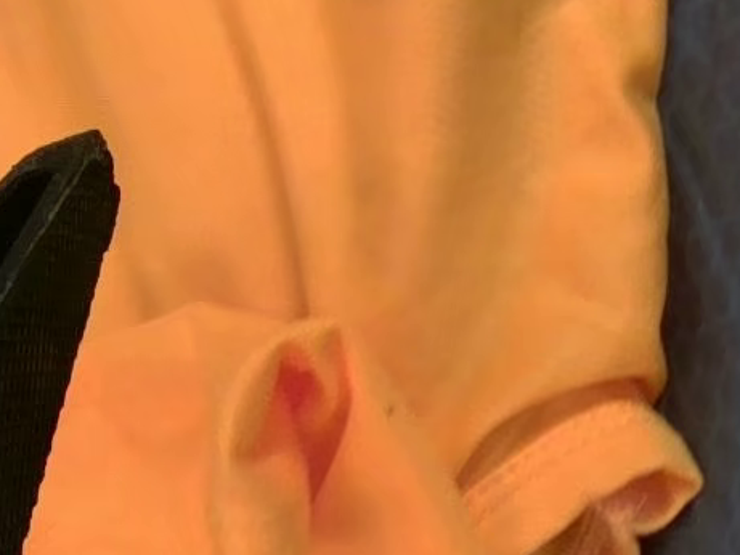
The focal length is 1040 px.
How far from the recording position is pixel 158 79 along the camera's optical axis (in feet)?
0.65

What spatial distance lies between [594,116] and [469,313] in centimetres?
3.9

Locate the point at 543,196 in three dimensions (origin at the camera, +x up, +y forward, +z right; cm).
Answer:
(1.4, 17.2, 2.9)

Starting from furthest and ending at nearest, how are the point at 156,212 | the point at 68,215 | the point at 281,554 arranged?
the point at 156,212
the point at 281,554
the point at 68,215

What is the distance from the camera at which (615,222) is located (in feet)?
0.55

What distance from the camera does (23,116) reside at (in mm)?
220

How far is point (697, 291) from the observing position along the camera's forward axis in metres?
0.17

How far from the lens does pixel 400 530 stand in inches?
6.57

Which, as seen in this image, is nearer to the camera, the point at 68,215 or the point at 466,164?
the point at 68,215

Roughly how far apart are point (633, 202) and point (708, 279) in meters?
0.02

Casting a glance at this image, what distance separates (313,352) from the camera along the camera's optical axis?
0.515ft

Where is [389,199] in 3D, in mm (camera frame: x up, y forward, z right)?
(13, 172, 4)

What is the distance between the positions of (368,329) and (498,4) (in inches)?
2.27

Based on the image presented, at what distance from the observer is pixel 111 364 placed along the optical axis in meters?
0.21

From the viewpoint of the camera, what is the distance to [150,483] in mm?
210

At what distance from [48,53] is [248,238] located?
6.1cm

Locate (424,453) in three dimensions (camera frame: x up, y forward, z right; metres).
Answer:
(-0.027, 0.163, 0.009)

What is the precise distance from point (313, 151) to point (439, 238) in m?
0.03

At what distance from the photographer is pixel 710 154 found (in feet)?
0.57

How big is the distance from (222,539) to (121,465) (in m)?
0.06

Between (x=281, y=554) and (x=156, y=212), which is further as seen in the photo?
(x=156, y=212)

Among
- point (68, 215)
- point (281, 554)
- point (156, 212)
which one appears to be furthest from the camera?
point (156, 212)

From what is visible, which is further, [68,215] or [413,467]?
[413,467]
